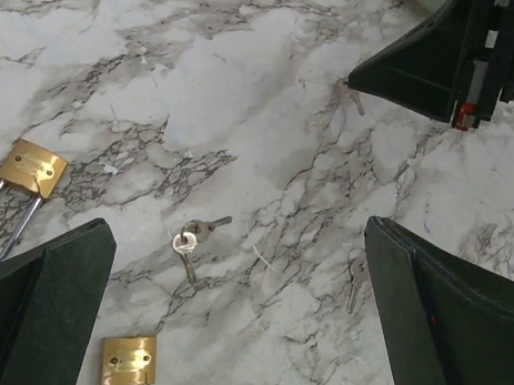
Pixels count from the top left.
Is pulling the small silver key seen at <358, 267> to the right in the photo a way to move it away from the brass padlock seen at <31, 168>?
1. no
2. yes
2
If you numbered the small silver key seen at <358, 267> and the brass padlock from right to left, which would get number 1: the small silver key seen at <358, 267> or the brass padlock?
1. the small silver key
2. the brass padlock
1
